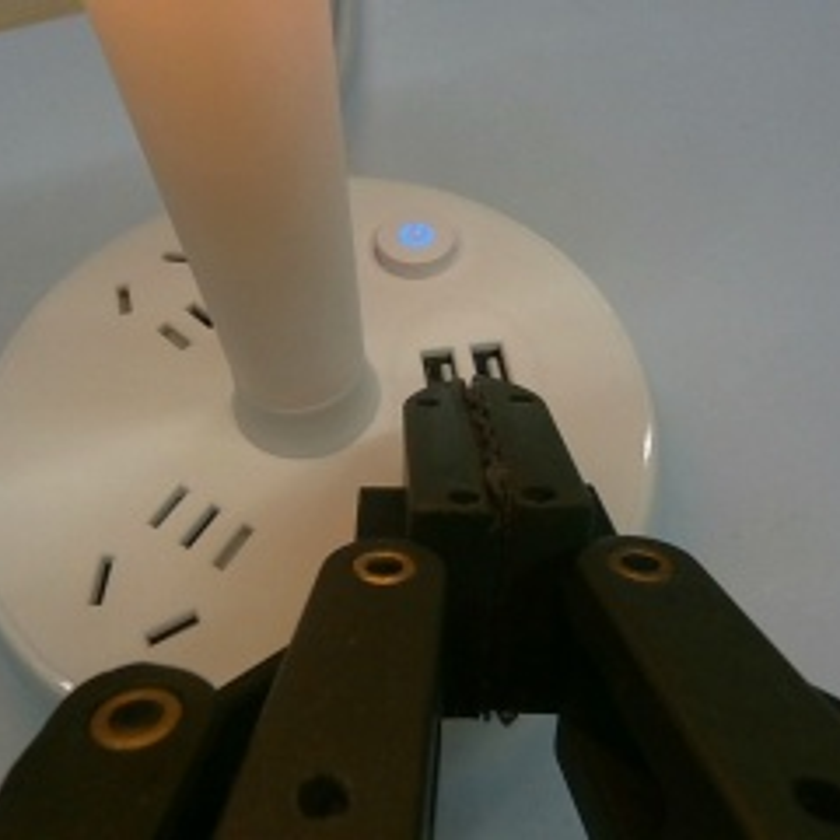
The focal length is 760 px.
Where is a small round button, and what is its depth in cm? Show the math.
Position in the image: (414, 236)
Edge pixels: (376, 246), (456, 246)
Size in the image = 456 − 376 = 80 px
Actual size ≈ 1.5 cm
Distance from the camera = focal length × actual size ÷ size in the image = 760 × 1.5 ÷ 80 = 14.2 cm
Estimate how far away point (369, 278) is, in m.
0.142
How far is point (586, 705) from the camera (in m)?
0.073
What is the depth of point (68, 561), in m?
0.114
